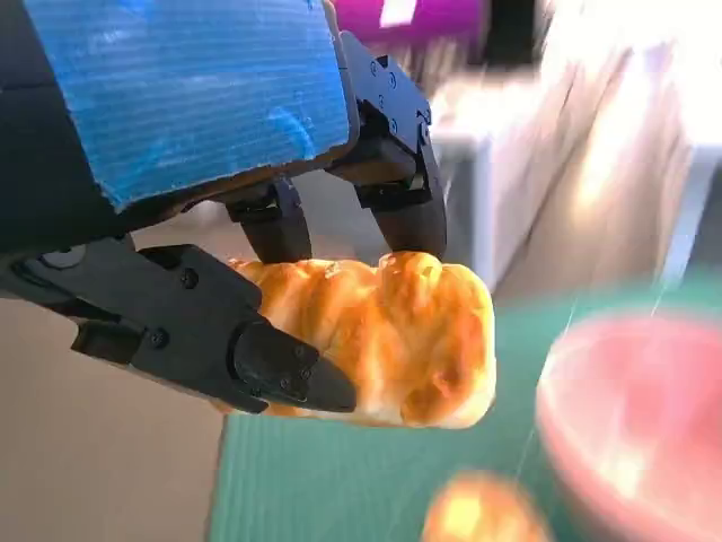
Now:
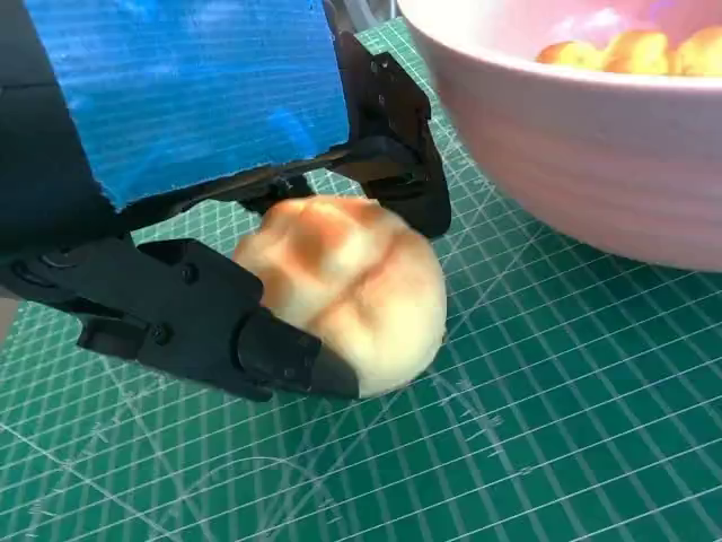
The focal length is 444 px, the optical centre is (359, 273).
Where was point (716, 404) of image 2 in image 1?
out of view
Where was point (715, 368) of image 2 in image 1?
out of view
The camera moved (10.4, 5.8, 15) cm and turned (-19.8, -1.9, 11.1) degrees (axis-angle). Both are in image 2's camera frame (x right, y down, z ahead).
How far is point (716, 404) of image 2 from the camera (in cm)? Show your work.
In image 1: out of view, so can't triangulate
Estimated depth ≈ 12.7 cm
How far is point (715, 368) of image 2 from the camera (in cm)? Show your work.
In image 1: out of view, so can't triangulate
Estimated depth ≈ 13.3 cm
